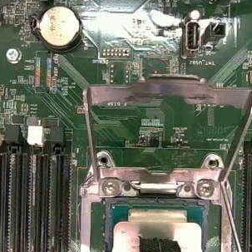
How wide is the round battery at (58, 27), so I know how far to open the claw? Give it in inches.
0.9 inches.

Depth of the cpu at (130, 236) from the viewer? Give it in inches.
6.2 inches.

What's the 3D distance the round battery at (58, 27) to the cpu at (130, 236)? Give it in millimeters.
108 millimeters.

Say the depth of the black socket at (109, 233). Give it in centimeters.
16.2 centimeters.

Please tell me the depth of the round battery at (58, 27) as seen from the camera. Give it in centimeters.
16.3 centimeters.

